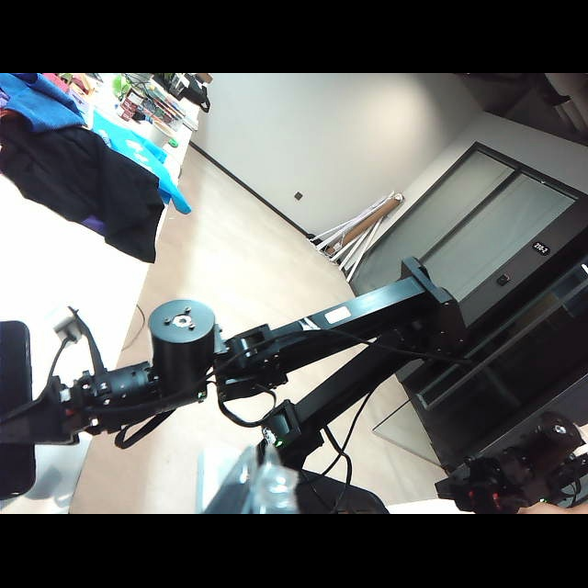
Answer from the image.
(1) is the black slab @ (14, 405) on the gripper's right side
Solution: Nope.
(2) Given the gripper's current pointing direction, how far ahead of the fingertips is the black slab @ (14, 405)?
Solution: 24.1cm.
